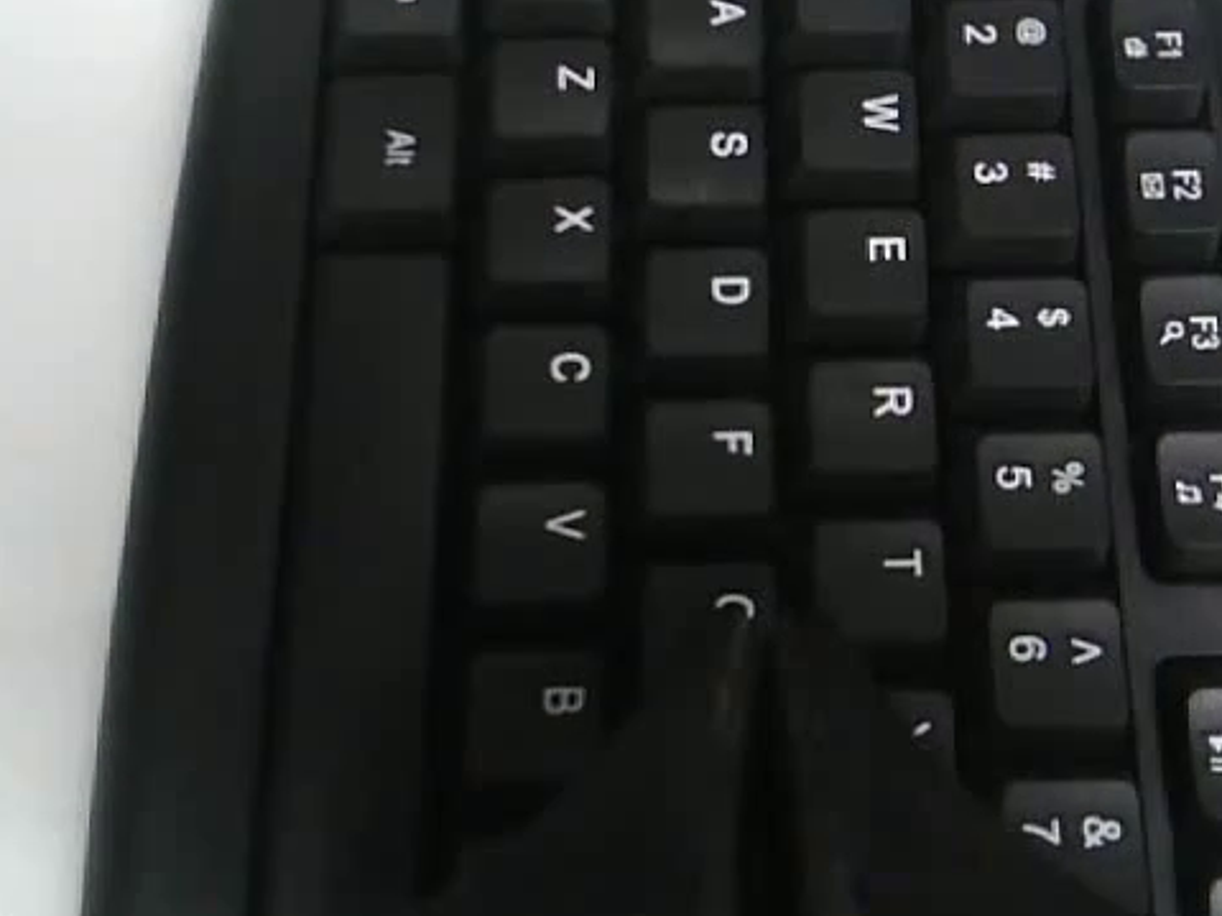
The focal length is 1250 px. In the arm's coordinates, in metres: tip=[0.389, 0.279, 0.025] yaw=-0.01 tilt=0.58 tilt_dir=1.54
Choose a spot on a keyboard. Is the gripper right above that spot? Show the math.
Keyboard: at (687, 233)
Where the gripper would land: (754, 758)
Error right in the picture ≈ -0.009 m
Error up in the picture ≈ 0.062 m
Picture right, in the arm's axes = (cos(yaw), sin(yaw)) = (cos(-0.01), sin(-0.01)) = (1.000, -0.010)
Picture up, in the arm's axes = (-sin(yaw), cos(yaw)) = (0.010, 1.000)
Move = error right × picture right + error up × picture up = -0.009 × (1.000, -0.010) + 0.062 × (0.010, 1.000) = (-0.008, 0.062) m
Goal = tip + move = (0.389, 0.279) + (-0.008, 0.062) = (0.381, 0.341) m
Length of the move = √((-0.008)² + 0.062²) = 0.063 m
Lined up (within 0.02 m)? 0.063 ≥ 0.02, so no
